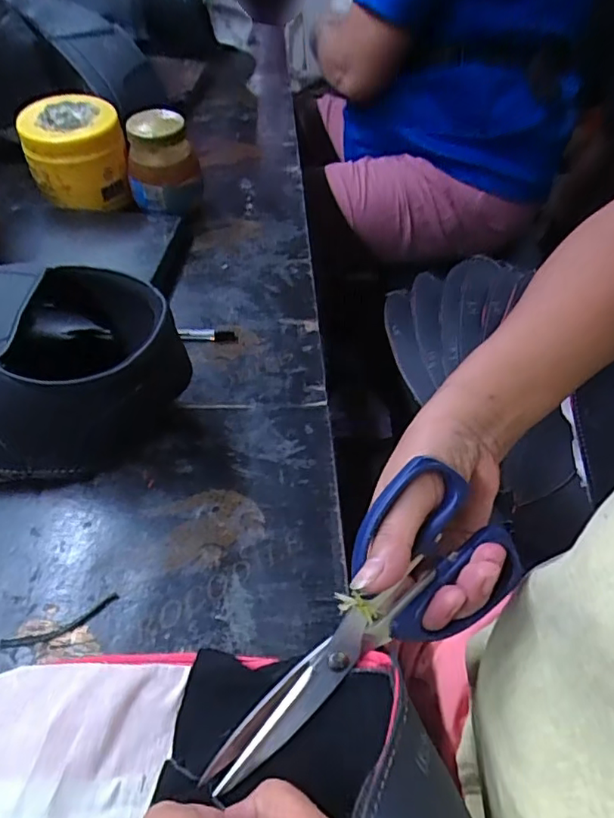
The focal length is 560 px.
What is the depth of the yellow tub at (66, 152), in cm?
56.3
